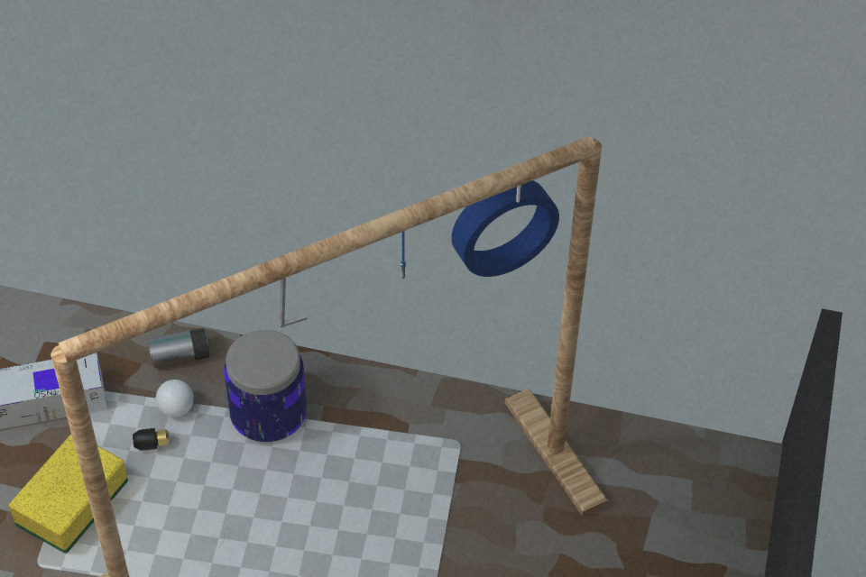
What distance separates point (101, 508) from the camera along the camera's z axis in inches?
58.50

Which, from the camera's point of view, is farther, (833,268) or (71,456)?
(833,268)

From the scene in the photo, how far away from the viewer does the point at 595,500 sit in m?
1.788

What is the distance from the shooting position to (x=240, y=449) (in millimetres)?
1834

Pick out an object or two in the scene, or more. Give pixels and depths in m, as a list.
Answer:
- battery (179, 347): 1.883 m
- plug (150, 438): 1.817 m

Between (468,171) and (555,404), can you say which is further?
(468,171)

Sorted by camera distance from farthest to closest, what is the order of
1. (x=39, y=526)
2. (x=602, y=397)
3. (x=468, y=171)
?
(x=468, y=171) > (x=602, y=397) > (x=39, y=526)

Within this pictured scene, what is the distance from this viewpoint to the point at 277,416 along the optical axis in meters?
1.802

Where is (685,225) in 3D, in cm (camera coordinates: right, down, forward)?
(46.1, -11.5, 318.5)

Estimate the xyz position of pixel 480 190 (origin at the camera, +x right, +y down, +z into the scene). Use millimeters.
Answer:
(39, -80, 1433)

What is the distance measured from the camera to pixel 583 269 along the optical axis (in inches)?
62.61

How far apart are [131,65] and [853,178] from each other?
1412mm

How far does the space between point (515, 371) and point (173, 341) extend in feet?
3.832

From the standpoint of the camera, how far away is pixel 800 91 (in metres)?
3.410

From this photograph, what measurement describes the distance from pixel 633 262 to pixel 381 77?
0.658m

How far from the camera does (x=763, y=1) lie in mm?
3575

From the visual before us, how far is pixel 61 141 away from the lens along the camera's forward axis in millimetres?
3299

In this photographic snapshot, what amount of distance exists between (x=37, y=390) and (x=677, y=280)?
153.9 centimetres
